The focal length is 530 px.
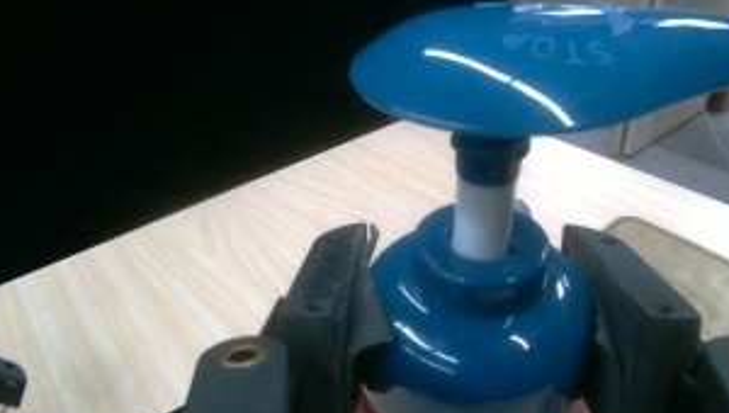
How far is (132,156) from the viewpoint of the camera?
3.059 feet

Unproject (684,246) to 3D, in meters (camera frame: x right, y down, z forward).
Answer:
(0.182, 0.023, 0.283)

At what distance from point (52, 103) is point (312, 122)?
585mm

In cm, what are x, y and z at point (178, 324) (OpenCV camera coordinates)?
(-13.0, 8.4, 38.4)

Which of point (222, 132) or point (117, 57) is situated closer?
point (117, 57)

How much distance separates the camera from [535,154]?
535mm

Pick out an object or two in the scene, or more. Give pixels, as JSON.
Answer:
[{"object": "blue collar", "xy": [482, 302]}]

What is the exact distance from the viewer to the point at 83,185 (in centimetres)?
88.2

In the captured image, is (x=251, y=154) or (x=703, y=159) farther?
(x=703, y=159)

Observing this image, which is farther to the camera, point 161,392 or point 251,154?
point 251,154

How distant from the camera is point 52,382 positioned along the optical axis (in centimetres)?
35.2

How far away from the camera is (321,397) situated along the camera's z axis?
0.212ft

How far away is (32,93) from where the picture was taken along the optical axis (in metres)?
0.787

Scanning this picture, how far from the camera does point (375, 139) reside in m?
0.593

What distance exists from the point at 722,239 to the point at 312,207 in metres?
0.348

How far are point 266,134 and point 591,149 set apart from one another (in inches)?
49.82

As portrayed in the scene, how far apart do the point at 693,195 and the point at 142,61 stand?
0.826 m

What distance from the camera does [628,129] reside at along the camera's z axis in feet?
5.652
